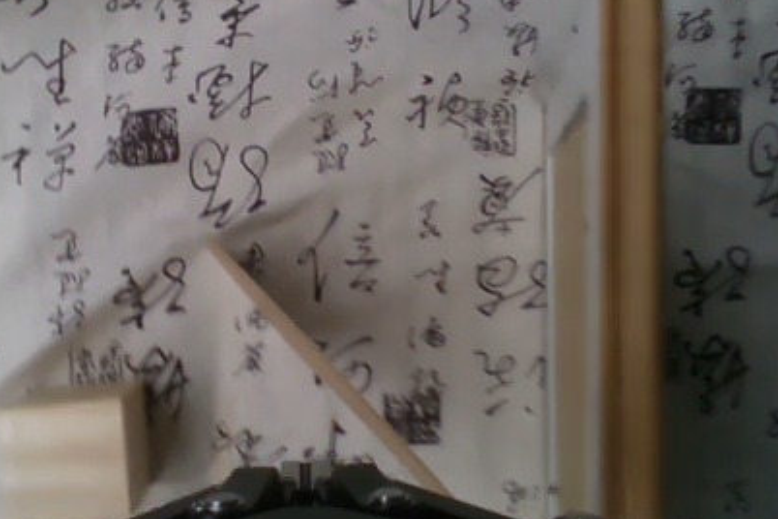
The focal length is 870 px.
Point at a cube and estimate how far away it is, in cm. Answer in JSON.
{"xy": [72, 430], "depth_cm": 42.1}
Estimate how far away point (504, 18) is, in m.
0.469
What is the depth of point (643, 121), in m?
0.227
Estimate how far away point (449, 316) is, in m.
0.470
